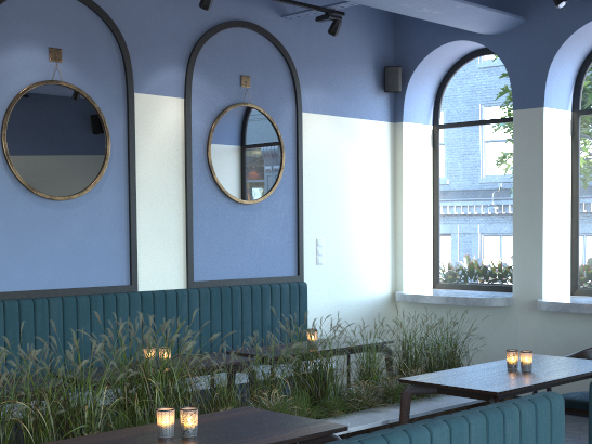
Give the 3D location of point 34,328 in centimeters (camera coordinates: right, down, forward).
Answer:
(-184, 75, 683)

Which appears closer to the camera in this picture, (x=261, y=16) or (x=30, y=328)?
(x=30, y=328)

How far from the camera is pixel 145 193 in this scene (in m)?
7.58

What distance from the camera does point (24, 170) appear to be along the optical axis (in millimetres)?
6871

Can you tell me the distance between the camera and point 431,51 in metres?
9.30

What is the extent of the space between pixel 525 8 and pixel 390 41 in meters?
1.53

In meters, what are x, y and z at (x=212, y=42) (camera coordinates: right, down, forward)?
(-0.68, -1.47, 8.06)

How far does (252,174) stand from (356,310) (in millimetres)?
1817

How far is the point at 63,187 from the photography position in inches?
279

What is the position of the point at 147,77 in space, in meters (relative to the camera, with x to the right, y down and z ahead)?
(-1.15, -1.12, 7.61)

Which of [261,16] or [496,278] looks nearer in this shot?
[261,16]

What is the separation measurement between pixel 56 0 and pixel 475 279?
15.7ft

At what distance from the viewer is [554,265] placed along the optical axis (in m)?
8.51

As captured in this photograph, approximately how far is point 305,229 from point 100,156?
2207 mm

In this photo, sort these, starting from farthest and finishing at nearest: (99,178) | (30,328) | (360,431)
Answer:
(99,178) → (30,328) → (360,431)

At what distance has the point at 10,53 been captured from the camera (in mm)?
6832

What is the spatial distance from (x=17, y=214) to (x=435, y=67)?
4568mm

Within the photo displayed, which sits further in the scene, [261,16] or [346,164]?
[346,164]

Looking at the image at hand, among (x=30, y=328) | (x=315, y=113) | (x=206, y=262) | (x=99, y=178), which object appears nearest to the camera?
(x=30, y=328)

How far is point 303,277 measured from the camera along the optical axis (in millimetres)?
8704

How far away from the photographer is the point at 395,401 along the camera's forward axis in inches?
242

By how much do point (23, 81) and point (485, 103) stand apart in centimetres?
455

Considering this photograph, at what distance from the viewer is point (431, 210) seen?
9.86 metres
